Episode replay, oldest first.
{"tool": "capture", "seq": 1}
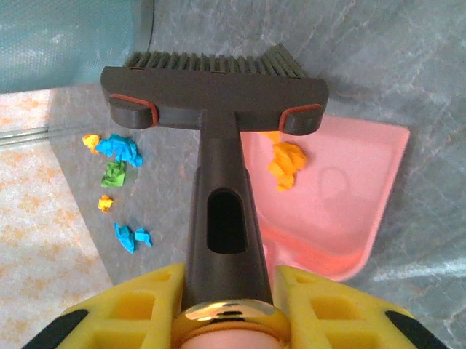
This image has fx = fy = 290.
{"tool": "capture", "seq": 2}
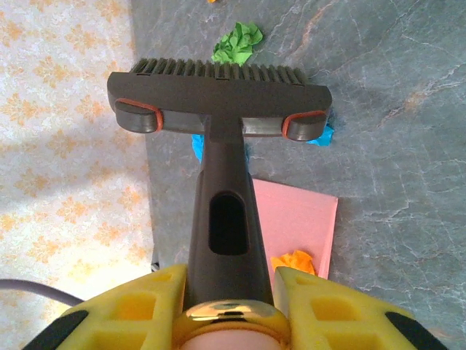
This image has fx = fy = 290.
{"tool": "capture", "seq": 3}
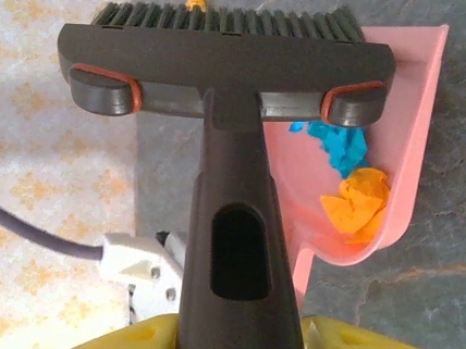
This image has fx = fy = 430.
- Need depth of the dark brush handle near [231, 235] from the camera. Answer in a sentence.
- Measured from the camera, the dark brush handle near [231, 235] is 0.10 meters away.
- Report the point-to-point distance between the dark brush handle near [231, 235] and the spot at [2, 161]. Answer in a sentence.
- The real-world distance between the dark brush handle near [231, 235] and the spot at [2, 161] is approximately 0.68 meters.
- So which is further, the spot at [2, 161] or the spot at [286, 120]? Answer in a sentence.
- Between the spot at [286, 120] and the spot at [2, 161], the one that lies farther from the camera is the spot at [2, 161].
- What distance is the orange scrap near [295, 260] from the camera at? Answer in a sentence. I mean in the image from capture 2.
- The orange scrap near [295, 260] sits 0.30 meters from the camera.
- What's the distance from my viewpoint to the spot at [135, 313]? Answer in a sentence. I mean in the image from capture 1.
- From where the picture was taken, the spot at [135, 313] is about 0.07 meters away.
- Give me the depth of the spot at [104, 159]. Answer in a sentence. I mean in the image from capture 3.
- From the lens, the spot at [104, 159] is about 0.75 meters away.
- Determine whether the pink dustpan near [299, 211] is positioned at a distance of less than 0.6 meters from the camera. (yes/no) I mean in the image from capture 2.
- Yes.
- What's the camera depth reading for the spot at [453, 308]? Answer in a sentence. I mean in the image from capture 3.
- The distance from the camera to the spot at [453, 308] is 0.24 meters.
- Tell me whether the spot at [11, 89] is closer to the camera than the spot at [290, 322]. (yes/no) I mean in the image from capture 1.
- No.
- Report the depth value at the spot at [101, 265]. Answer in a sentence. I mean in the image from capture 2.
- The distance from the camera to the spot at [101, 265] is 0.66 meters.
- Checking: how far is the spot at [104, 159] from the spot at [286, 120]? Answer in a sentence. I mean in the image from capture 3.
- Taking depth into account, the spot at [104, 159] and the spot at [286, 120] are 0.64 meters apart.
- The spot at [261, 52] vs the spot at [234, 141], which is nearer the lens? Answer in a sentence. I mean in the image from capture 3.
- Measured from the camera, the closer of the spot at [261, 52] and the spot at [234, 141] is the spot at [234, 141].
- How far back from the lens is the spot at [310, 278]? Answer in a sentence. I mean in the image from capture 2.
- The spot at [310, 278] has a depth from the camera of 0.08 meters.
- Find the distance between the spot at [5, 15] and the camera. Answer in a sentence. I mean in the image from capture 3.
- The camera sees the spot at [5, 15] at a depth of 0.66 meters.
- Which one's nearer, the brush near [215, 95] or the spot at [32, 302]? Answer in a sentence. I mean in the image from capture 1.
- For the brush near [215, 95] versus the spot at [32, 302], closer to the camera is the brush near [215, 95].
